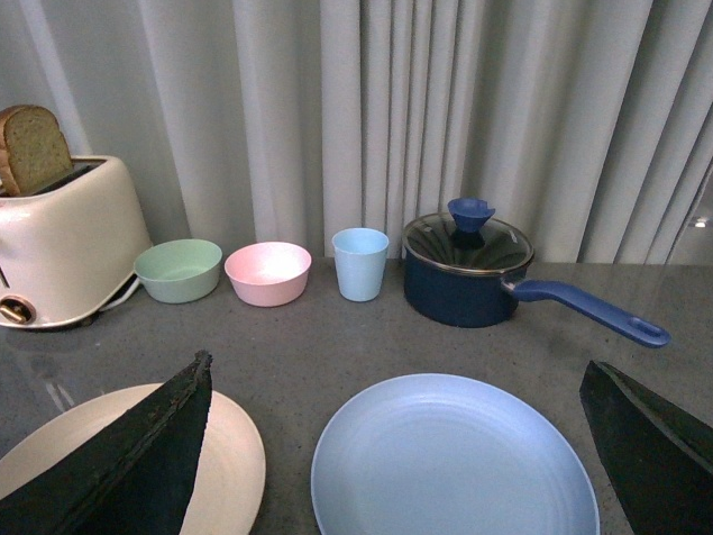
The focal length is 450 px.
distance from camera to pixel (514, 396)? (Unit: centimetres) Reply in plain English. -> Roughly 47.1 centimeters.
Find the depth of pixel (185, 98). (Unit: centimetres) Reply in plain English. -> It's about 60.9 centimeters away.
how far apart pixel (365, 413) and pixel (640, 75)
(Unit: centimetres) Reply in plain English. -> Somewhere around 57.6 centimeters.
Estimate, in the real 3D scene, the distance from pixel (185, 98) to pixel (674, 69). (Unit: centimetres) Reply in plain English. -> Straight line: 64.6 centimeters.
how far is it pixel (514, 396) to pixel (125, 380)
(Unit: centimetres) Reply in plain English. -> 42.0 centimeters
